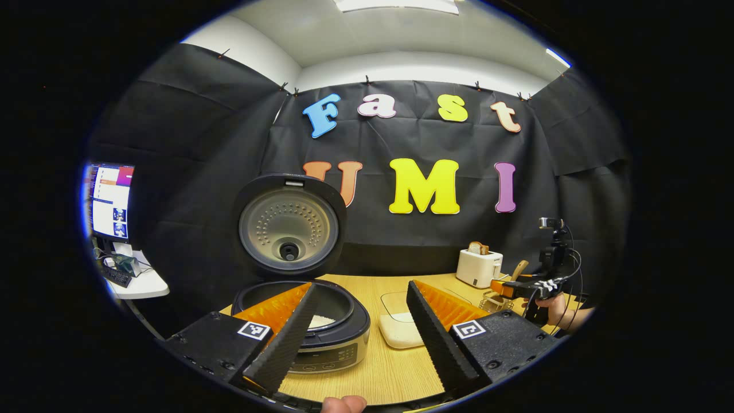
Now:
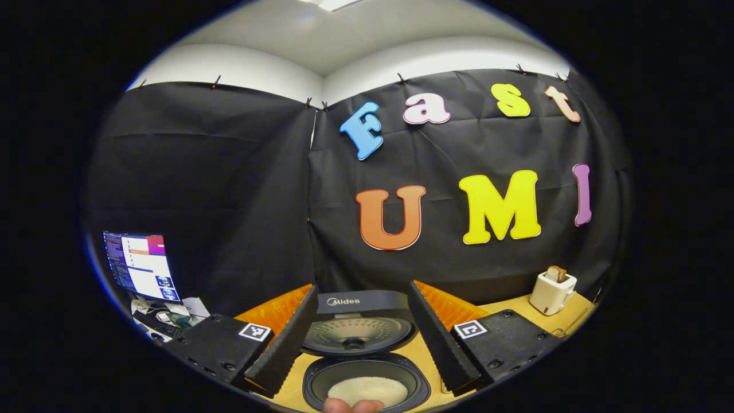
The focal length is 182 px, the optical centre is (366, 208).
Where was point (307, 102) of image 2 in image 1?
[283, 86]
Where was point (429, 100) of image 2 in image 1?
[383, 100]
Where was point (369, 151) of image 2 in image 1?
[322, 131]
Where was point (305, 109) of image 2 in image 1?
[279, 91]
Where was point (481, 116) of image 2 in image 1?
[421, 117]
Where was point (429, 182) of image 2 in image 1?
[366, 160]
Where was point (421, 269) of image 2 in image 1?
[352, 231]
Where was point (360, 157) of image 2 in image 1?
[313, 135]
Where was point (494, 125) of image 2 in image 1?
[430, 125]
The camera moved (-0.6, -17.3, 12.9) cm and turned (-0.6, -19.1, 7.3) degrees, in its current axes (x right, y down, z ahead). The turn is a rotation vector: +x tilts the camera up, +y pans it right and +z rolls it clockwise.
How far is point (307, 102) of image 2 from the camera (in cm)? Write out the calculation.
Match in image 1: (283, 86)
Lens distortion: too large to triangulate
Estimated depth ≈ 95.9 cm
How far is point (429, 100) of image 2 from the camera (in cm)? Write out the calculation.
Match in image 1: (383, 100)
Lens distortion: too large to triangulate
Estimated depth ≈ 68.6 cm
